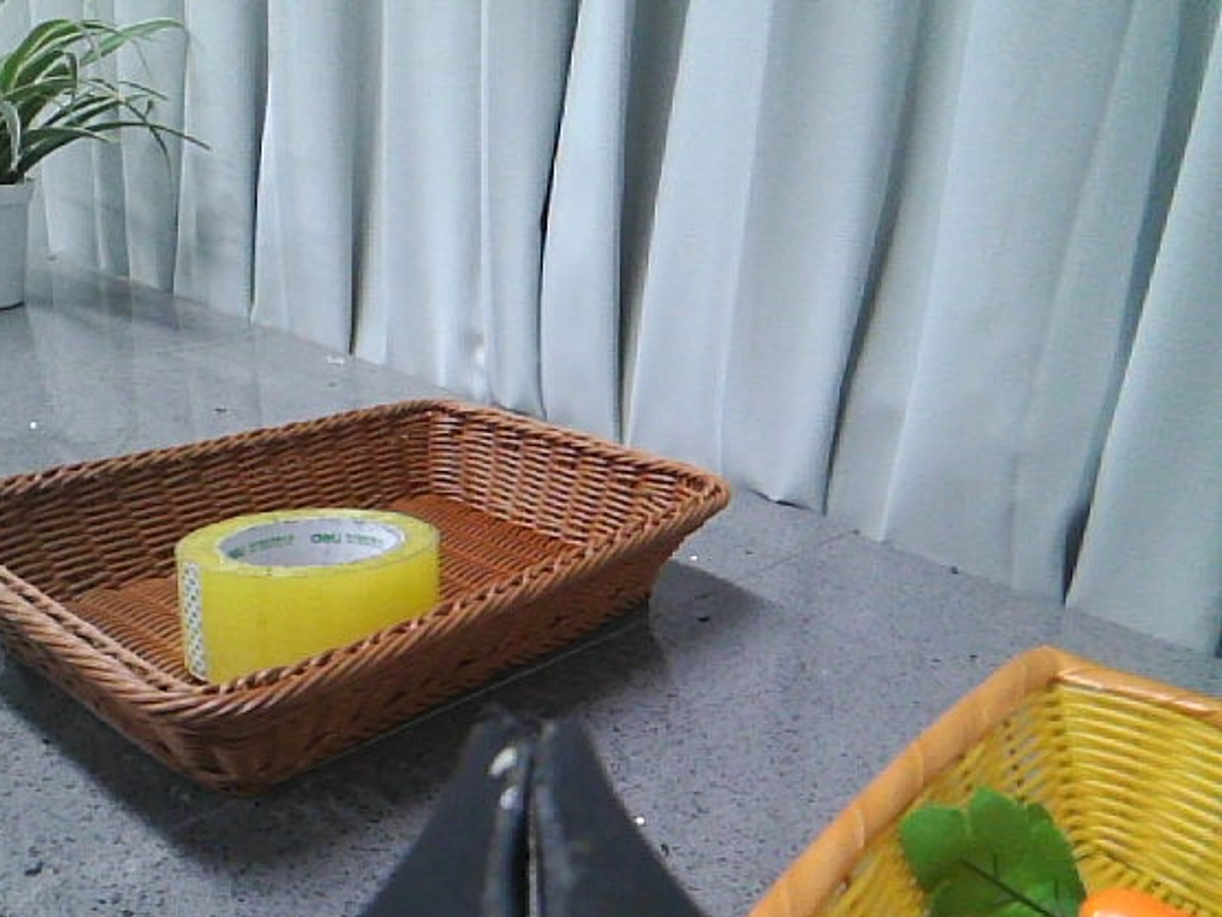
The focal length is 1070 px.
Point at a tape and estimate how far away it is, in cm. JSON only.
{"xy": [291, 583], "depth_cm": 41.5}
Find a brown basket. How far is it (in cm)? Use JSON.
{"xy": [559, 522], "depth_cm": 63.4}
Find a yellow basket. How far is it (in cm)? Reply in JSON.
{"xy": [1113, 748], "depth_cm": 39.2}
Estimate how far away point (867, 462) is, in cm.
71.4
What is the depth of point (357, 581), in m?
0.423
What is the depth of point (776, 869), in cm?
38.7
